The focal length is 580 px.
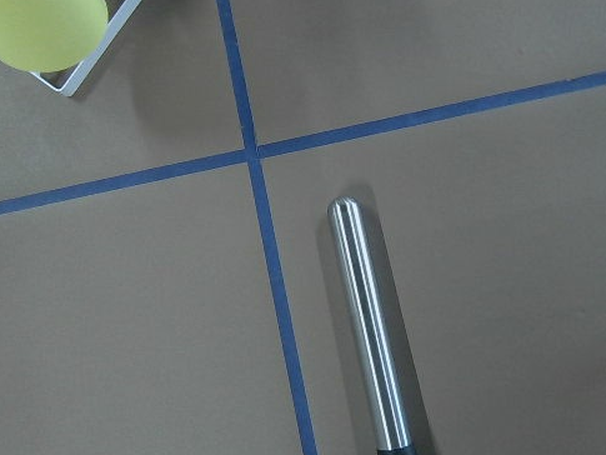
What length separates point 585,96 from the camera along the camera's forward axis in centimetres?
40.5

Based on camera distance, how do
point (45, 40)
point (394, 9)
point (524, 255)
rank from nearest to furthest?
point (45, 40), point (524, 255), point (394, 9)

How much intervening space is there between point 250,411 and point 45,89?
0.940 ft

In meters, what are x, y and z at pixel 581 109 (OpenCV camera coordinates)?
(0.198, -0.084, 0.405)

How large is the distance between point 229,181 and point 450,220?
6.42 inches

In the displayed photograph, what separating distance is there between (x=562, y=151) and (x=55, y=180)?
37.2cm

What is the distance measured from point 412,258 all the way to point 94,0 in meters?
0.261

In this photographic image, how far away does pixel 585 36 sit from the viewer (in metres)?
0.409

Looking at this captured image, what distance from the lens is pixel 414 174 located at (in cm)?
41.5

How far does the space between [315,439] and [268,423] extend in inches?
1.40

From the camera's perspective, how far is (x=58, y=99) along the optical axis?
45.2 cm

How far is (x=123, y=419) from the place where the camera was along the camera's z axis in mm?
425

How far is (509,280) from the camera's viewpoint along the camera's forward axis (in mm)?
401

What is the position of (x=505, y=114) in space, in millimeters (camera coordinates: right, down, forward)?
(145, -81, 411)

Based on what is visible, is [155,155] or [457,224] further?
[155,155]

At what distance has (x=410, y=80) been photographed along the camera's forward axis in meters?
0.422

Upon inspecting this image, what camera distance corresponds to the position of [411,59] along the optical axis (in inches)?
16.64

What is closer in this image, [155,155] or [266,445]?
[266,445]

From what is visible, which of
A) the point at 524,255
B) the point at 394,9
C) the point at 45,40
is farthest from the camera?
the point at 394,9

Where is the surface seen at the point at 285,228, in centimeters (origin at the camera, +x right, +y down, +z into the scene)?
(-1.3, 0.1, 42.3)

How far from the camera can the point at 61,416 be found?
43.1cm

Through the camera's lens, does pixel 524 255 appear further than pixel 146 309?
No

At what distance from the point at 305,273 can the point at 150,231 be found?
4.67 inches
